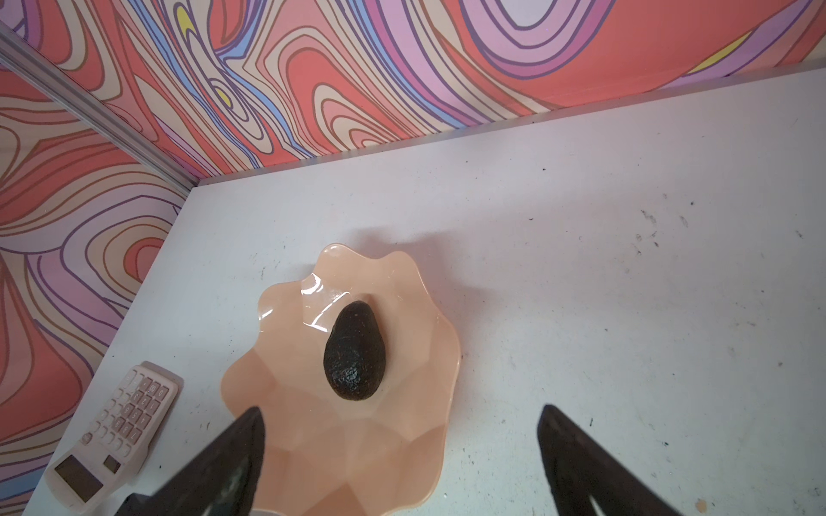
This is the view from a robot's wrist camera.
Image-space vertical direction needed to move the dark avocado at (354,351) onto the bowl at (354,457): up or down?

Down.

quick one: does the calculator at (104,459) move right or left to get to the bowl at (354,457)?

Right.

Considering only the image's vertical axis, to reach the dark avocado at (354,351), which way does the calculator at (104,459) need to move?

Up.

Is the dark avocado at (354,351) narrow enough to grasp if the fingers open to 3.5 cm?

No.

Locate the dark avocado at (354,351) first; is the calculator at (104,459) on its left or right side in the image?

Left.

